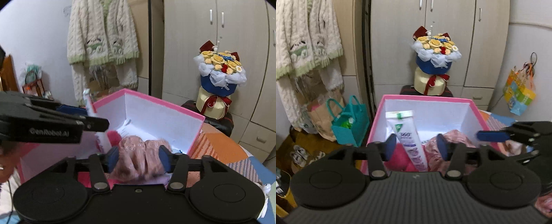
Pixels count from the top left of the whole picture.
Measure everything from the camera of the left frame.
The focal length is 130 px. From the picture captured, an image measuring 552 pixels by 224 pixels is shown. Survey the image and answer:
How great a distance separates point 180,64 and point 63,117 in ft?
2.74

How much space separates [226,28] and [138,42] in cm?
72.3

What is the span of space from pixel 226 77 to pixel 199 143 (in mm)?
334

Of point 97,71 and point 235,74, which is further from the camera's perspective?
point 97,71

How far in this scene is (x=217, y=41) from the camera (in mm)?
543

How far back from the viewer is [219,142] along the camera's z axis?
1.030 ft

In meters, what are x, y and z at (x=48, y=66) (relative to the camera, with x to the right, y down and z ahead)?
(-0.931, -0.564, 1.017)

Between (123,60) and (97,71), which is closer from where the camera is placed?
(123,60)

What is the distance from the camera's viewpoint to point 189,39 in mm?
641

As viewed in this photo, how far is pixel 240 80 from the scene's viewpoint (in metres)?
0.41

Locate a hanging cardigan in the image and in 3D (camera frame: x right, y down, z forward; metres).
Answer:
(103,34), at (-0.236, -0.587, 0.720)

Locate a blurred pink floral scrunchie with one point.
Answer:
(138,155)

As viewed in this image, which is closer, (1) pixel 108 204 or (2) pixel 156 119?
(1) pixel 108 204

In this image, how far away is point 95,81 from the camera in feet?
4.43

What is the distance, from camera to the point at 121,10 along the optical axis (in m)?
0.71

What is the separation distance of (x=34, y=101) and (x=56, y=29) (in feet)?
4.51

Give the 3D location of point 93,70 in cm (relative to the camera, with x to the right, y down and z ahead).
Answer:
(-49.5, -55.7, 129.6)

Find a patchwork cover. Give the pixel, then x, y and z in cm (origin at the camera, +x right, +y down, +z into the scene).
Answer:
(224,146), at (24.3, 7.5, 29.8)

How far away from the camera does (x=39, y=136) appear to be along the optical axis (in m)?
0.08

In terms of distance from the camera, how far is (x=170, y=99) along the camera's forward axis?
3.111 ft
